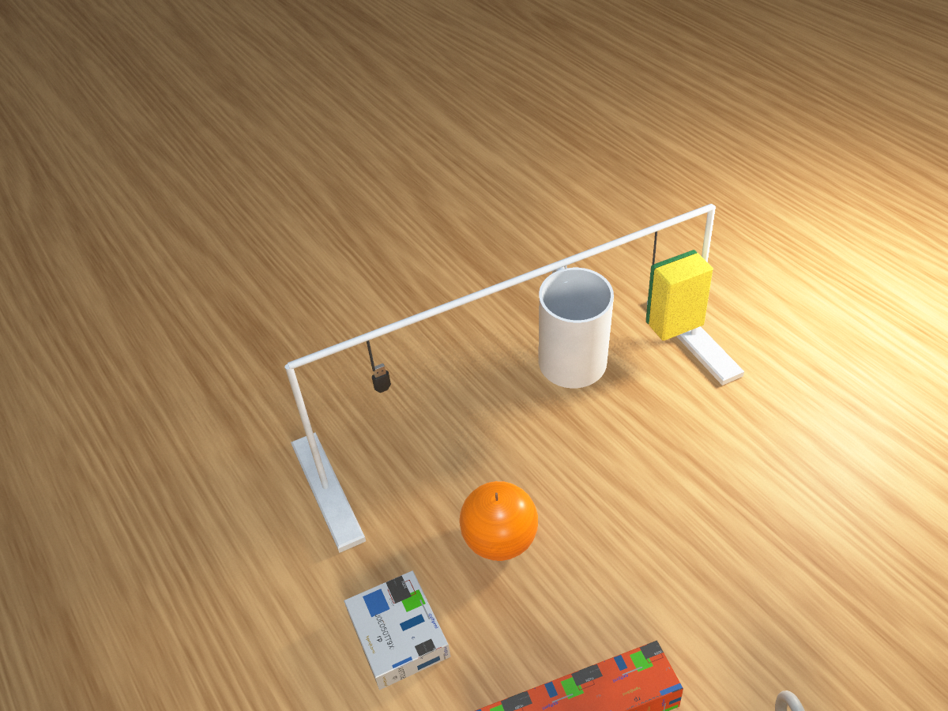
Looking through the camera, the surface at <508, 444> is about 1.059 meters away.
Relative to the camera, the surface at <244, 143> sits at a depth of 1.529 meters.
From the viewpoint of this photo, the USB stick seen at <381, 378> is 0.946 meters away.
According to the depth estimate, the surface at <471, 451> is 1.055 meters from the camera.
